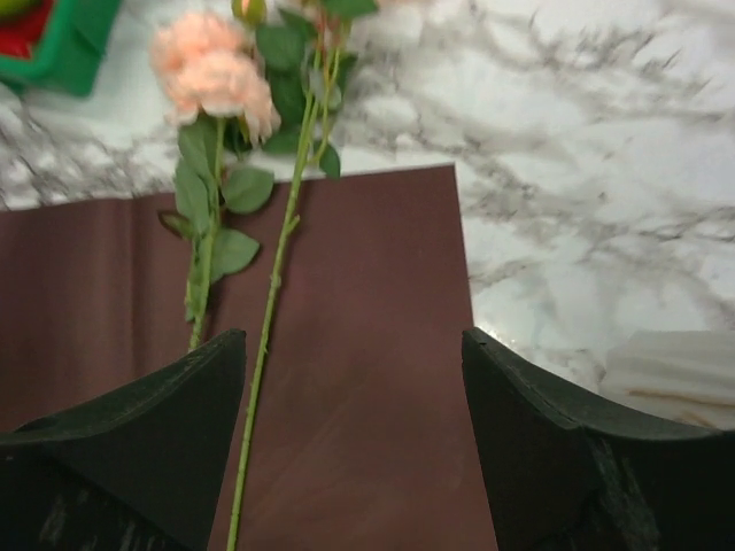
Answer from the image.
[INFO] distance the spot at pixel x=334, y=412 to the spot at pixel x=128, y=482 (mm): 258
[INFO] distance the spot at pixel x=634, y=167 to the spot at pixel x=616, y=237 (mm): 58
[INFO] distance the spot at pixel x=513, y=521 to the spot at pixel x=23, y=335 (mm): 387
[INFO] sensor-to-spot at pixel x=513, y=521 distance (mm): 96
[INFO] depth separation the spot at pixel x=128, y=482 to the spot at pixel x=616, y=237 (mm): 260
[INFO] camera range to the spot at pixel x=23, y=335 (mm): 342
